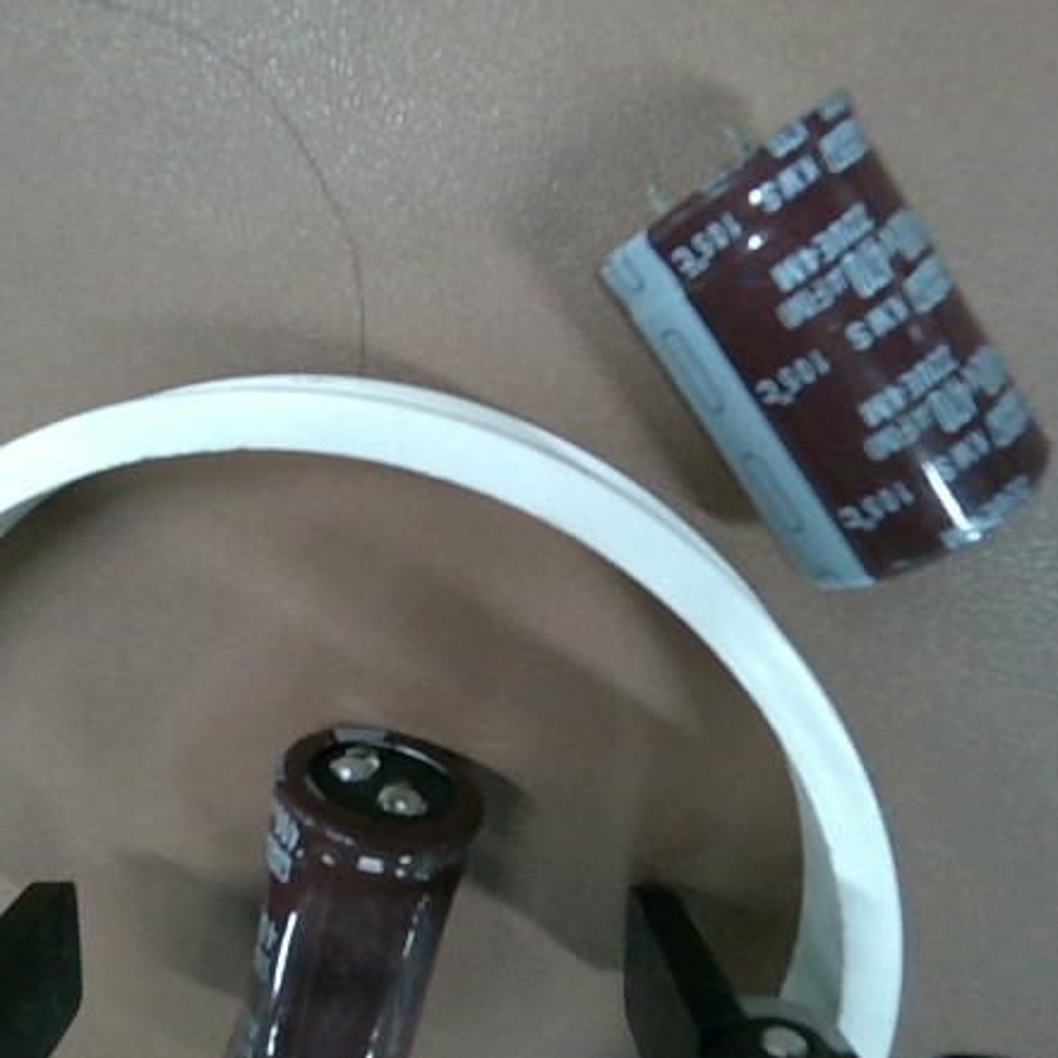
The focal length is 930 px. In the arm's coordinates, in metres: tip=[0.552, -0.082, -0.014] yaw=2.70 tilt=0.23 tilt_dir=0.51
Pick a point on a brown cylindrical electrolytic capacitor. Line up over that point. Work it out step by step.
Brown cylindrical electrolytic capacitor: pixel (351, 939)
Where the gripper would land: (352, 937)
Gap right in the image: about 0.007 m
Gap up in the image: about 0.024 m
Image right, in the arm's axes = (cos(yaw), sin(yaw)) = (cos(2.70), sin(2.70)) = (-0.904, 0.427)
Image up, in the arm's axes = (-sin(yaw), cos(yaw)) = (-0.427, -0.904)
Move = gap right * image right + gap up * image up = 0.007 * (-0.904, 0.427) + 0.024 * (-0.427, -0.904) = (-0.017, -0.019) m
Goal = tip + move = (0.552, -0.082) + (-0.017, -0.019) = (0.535, -0.101) m
Length of the move = sqrt((-0.017)^2 + (-0.019)^2) = 0.025 m
Lined up before moving (within 0.02 m)? 0.025 >= 0.02, so no
